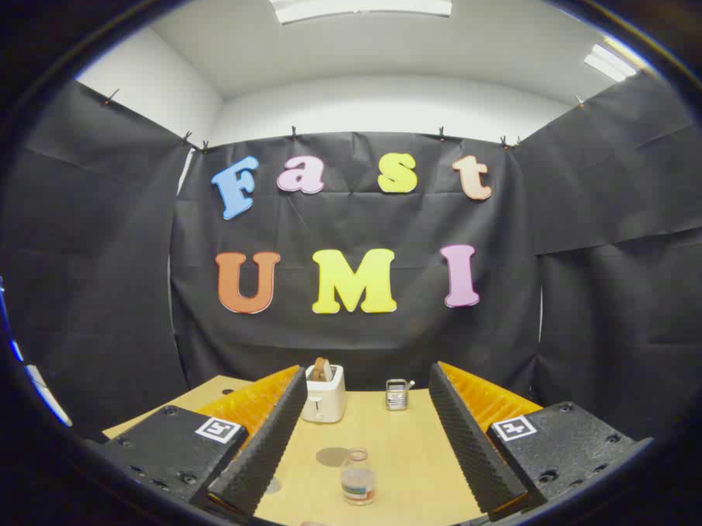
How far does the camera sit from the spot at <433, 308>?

About 988 millimeters.

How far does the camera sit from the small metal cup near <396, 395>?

About 719 millimeters.

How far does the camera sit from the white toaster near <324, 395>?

About 626 millimeters.

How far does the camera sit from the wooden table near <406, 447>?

About 480 millimeters.

